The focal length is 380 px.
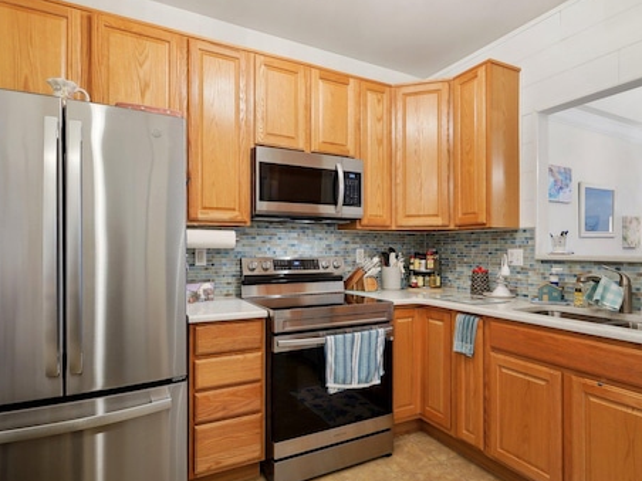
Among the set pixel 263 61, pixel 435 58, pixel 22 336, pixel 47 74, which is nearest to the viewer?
pixel 22 336

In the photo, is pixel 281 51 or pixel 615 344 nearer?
pixel 615 344

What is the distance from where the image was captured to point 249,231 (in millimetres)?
2613

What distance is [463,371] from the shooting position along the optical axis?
2203mm

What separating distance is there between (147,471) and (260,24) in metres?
2.59

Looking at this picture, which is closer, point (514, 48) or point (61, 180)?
point (61, 180)

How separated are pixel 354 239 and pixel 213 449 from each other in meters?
1.71

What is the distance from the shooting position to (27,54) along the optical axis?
1791 millimetres

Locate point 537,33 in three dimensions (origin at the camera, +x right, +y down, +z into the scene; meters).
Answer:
(1.38, -1.32, 2.42)

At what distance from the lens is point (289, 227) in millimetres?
2751

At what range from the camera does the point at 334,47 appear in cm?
285

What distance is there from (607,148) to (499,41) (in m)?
1.76

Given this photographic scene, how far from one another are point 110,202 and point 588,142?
3859mm

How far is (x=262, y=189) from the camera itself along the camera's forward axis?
2.30m

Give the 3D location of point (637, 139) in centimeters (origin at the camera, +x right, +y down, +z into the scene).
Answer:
(312, -100, 376)

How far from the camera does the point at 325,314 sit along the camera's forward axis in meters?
2.07

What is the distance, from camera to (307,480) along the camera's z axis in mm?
2034

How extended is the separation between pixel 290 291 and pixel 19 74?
185cm

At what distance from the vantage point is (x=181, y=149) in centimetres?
161

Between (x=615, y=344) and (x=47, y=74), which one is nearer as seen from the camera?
(x=615, y=344)

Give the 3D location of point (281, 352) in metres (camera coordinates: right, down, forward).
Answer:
(-0.20, 0.57, 1.96)

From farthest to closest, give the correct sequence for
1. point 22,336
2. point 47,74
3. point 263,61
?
1. point 263,61
2. point 47,74
3. point 22,336

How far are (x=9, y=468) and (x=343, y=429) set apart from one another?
1.45 m
